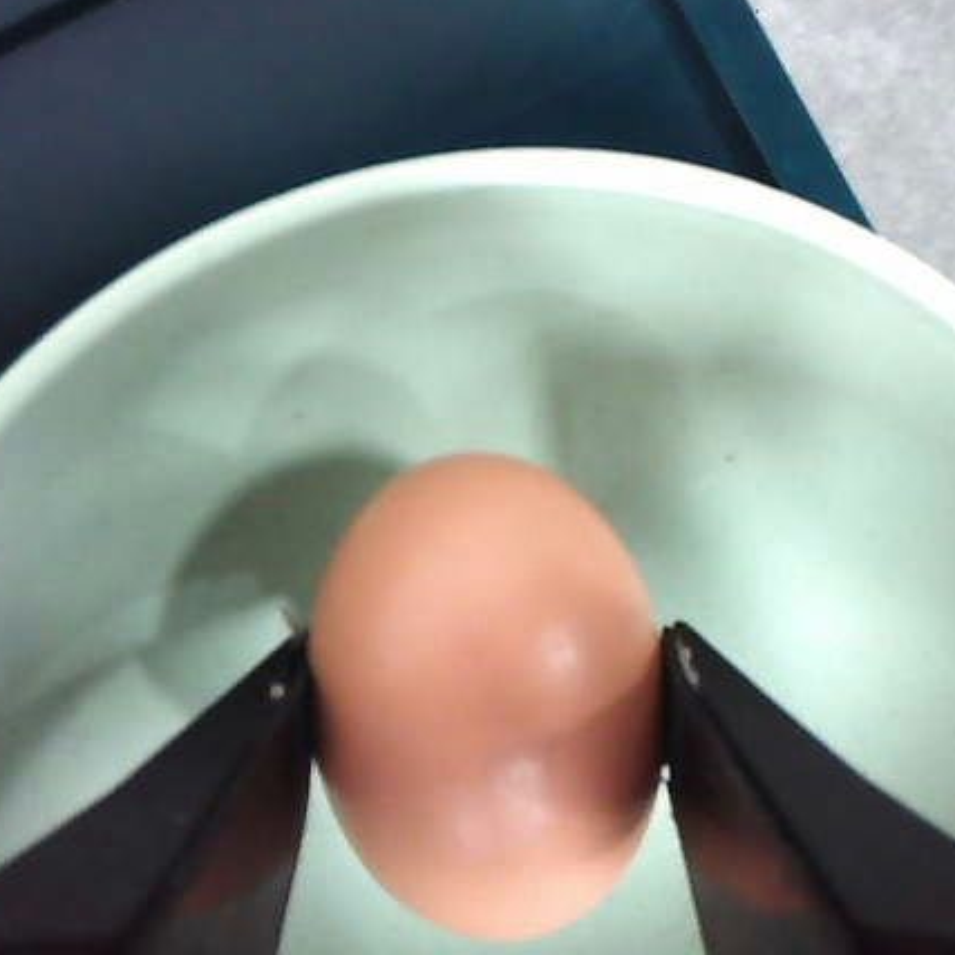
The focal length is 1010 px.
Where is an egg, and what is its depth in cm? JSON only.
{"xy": [486, 631], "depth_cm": 10.2}
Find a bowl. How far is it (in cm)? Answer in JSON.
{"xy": [851, 484], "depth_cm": 12.5}
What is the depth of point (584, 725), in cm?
10.2
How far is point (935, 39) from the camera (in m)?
0.165
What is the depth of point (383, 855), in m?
0.106
